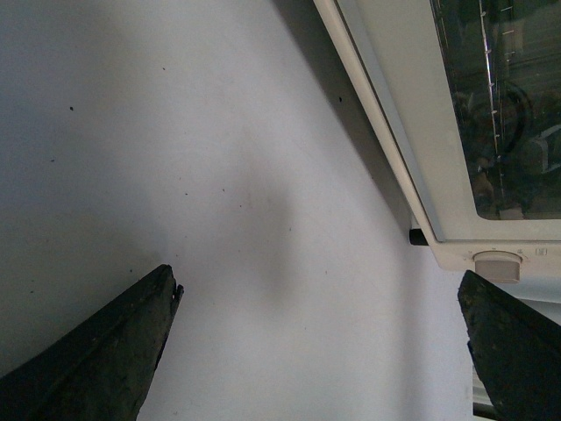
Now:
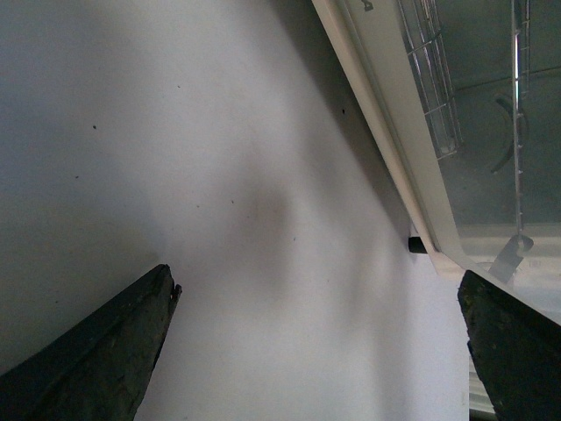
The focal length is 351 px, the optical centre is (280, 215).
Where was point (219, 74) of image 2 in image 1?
[207, 58]
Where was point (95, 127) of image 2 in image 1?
[71, 110]
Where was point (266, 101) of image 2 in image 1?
[259, 87]
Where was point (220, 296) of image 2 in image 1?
[212, 288]
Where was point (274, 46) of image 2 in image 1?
[266, 30]
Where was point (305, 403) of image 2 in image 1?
[305, 398]
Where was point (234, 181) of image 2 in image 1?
[225, 169]
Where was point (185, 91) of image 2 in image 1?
[170, 74]
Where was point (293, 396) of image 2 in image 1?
[292, 391]
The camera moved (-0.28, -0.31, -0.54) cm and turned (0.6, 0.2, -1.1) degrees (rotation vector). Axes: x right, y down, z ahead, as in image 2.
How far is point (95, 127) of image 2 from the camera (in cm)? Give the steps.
In image 1: (71, 110)
Lens distortion: small
With the camera's turn undone = (71, 110) rotated by (-0.6, -0.2, 1.1) degrees = (72, 110)
Disparity in x = 72 - 95 = -23 px
Pixels from centre = 72 - 280 = -208 px
Depth = (focal length · move right - pixels from centre · move ahead) / disparity = (351 · (-0.28) - (-208) · (-0.54)) / (-23) = (-98.28 - 112.32) / (-23) = -210.6 / (-23) = 9.2 cm
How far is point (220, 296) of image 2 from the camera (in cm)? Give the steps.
In image 1: (212, 288)
Lens distortion: small
With the camera's turn undone = (212, 288) rotated by (-0.6, -0.2, 1.1) degrees = (209, 291)
Disparity in x = 209 - 220 = -11 px
Pixels from centre = 209 - 280 = -71 px
Depth = (focal length · move right - pixels from centre · move ahead) / disparity = (351 · (-0.28) - (-71) · (-0.54)) / (-11) = (-98.28 - 38.34) / (-11) = -136.62 / (-11) = 12.4 cm
